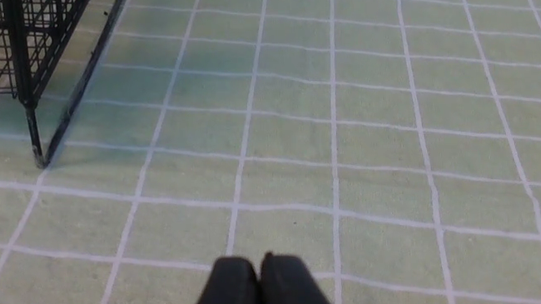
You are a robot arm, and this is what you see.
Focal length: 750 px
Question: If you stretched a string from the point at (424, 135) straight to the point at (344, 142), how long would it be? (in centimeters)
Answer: Roughly 4.8 centimeters.

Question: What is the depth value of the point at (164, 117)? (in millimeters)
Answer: Roughly 430 millimeters.

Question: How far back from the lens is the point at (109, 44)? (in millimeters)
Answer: Roughly 491 millimeters.

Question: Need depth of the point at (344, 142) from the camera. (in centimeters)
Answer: Roughly 42.3 centimeters.

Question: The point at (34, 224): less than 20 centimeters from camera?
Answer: No.

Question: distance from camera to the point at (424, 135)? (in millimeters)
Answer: Roughly 434 millimeters.

